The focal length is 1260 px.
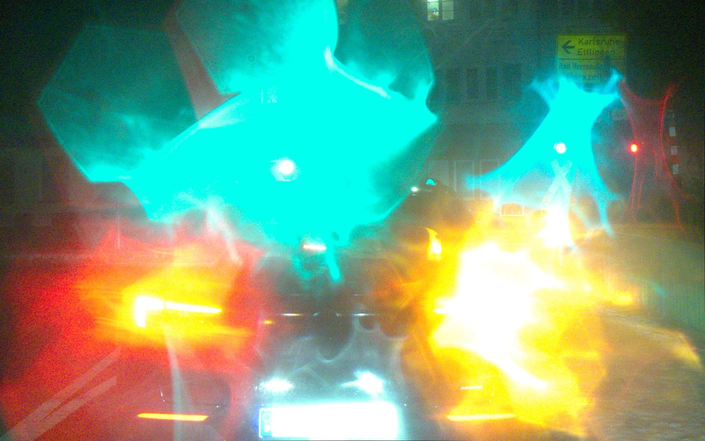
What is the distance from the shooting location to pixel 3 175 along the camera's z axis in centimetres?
5106

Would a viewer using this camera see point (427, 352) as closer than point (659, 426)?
Yes

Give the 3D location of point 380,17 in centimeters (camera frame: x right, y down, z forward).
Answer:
(120, -775, 4947)

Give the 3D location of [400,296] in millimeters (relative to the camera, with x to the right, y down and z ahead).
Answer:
(196, 308, 4876)

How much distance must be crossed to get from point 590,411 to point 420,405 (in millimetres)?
3824

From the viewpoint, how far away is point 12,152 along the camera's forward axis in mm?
50752

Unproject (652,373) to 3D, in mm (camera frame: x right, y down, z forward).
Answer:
(2484, 1287, 10327)

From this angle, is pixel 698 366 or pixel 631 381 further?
pixel 698 366

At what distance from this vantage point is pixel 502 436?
16.0 feet

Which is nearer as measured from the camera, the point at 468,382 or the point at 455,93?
the point at 468,382

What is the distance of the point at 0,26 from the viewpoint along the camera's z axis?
67590mm

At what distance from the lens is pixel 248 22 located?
50.5m

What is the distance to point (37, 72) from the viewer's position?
68.4 meters

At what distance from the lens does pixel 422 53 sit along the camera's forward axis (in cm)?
4911

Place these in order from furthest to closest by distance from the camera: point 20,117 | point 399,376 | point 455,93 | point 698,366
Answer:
1. point 20,117
2. point 455,93
3. point 698,366
4. point 399,376

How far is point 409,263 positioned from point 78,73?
6659cm

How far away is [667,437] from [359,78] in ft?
141

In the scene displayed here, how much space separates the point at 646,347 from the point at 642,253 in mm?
3346

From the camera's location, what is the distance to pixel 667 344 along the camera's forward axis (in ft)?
40.1

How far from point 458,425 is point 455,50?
44.7 m

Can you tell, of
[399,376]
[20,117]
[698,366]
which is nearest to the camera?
[399,376]

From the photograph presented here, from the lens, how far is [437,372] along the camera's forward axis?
4.83 m

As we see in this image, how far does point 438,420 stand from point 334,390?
41 cm
